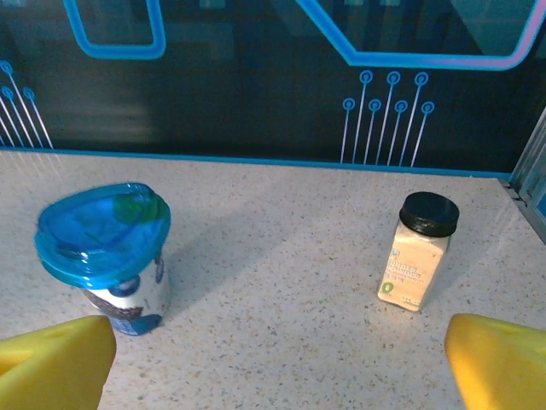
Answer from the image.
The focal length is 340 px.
**Question:** How far ahead of the fingertips, in the direction they point, is the blue-lidded cup located at x=106, y=255 (centimeters)?
**Answer:** About 11.7cm

**Question:** Compared with the jaws, is the spice jar located at x=418, y=252 on the left or the right?
**Answer:** Right

**Question:** Distance from the jaw tips to the spice jar located at x=418, y=252 along the approach axis (centimeters)?
**Answer:** About 15.2cm

**Question:** sideways offset the blue-lidded cup located at x=106, y=255 vs gripper
In centimeters, please.
**Answer:** 11.5cm to the left

